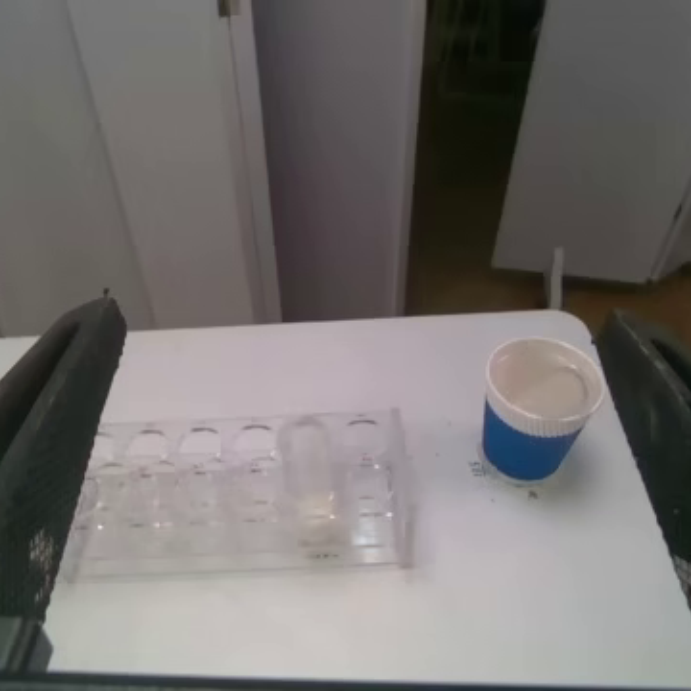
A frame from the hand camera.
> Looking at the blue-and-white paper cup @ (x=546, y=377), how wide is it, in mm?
65 millimeters
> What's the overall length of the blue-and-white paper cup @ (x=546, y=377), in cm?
10.1 centimeters
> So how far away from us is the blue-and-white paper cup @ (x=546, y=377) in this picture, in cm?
42.0 centimeters
